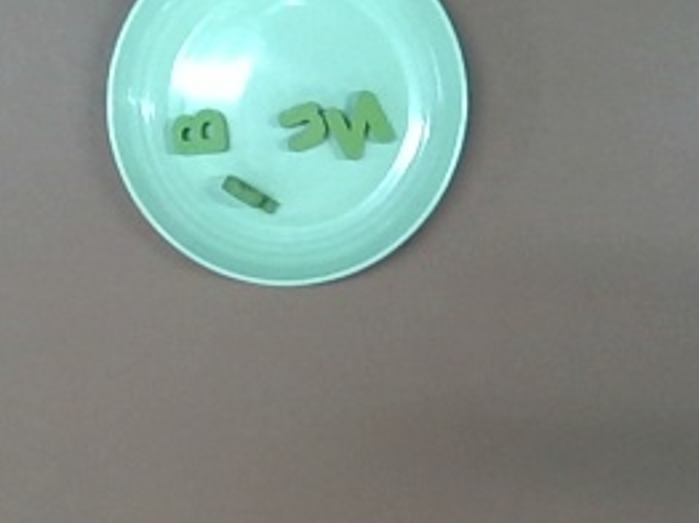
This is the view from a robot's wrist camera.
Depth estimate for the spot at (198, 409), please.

Maybe 62.1cm.

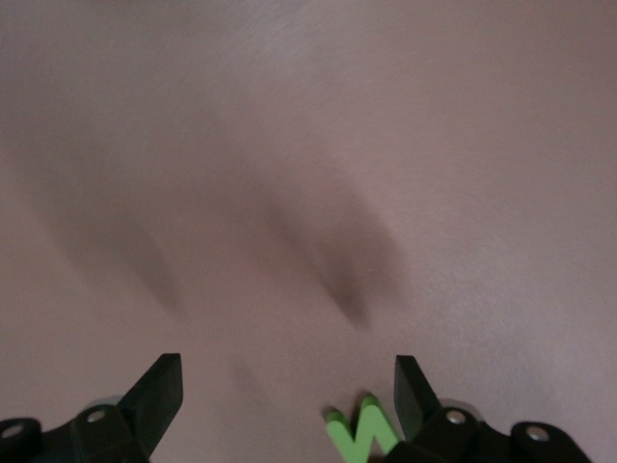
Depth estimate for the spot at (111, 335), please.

Maybe 19.6cm.

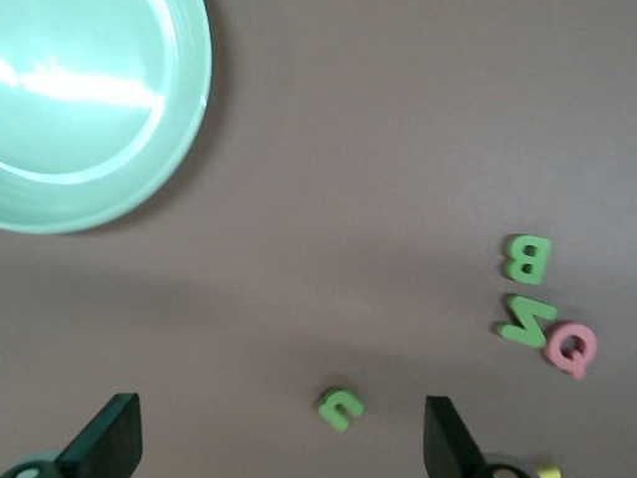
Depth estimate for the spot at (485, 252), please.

Maybe 32.0cm.

